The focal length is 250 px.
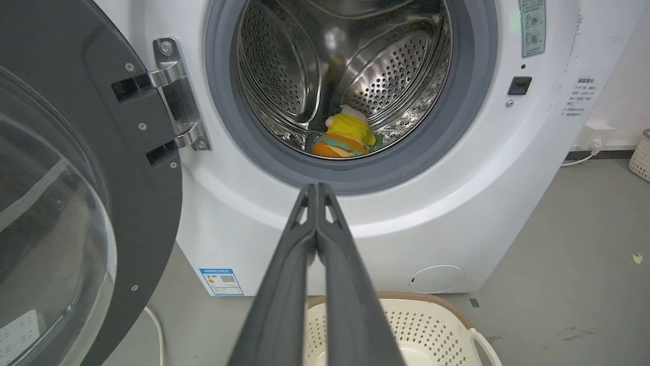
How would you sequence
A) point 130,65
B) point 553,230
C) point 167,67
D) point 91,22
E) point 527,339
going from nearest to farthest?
point 91,22 → point 130,65 → point 167,67 → point 527,339 → point 553,230

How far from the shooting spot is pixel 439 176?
0.372 m

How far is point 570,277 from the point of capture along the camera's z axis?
0.581 meters

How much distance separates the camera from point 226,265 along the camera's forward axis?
0.486 meters

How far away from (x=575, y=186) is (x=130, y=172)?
122.7 cm

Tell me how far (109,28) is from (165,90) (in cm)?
9.1

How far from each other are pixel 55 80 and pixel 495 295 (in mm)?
806

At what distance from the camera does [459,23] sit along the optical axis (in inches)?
10.47

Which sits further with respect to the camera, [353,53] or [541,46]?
[353,53]

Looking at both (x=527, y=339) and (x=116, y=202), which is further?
(x=527, y=339)

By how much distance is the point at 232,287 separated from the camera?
0.539 metres

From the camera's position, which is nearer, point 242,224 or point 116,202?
point 116,202

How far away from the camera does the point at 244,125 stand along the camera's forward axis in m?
0.329

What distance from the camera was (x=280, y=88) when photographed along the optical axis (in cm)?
67.5

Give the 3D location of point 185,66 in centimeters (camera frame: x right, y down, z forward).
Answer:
(-15.6, -12.8, 28.3)

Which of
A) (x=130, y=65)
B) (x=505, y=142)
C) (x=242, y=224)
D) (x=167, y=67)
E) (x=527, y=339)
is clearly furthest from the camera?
(x=527, y=339)

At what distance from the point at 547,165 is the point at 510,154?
0.058 meters

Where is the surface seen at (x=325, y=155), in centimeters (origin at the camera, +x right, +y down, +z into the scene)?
(0.9, -4.5, 51.2)

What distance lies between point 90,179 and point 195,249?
26.9cm

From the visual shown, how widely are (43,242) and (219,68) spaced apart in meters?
0.245

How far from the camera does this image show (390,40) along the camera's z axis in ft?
1.953

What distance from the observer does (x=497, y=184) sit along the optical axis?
352 mm

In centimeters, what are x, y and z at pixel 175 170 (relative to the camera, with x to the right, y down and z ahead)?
(-17.6, -0.9, 30.0)
